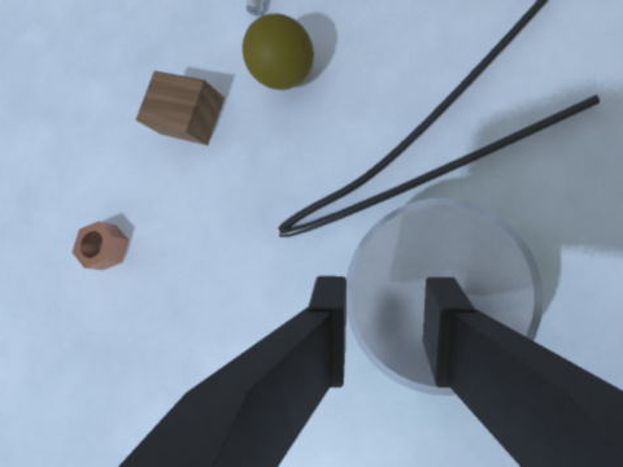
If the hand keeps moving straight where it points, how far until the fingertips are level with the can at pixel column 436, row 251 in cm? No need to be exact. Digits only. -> 4
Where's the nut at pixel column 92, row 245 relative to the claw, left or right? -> left
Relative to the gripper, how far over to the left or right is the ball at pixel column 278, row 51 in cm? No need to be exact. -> left: 5
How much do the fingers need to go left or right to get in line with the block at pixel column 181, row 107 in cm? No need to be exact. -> left: 11
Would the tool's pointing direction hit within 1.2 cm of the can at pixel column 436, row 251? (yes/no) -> No.
